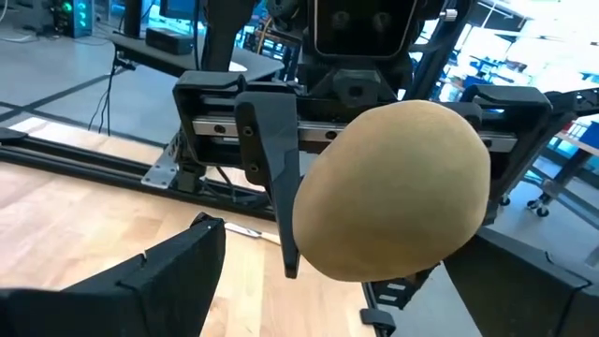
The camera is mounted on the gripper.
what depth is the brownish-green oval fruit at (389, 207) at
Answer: The brownish-green oval fruit at (389, 207) sits about 7.3 cm away.
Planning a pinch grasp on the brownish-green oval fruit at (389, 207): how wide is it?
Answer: About 5.7 cm.
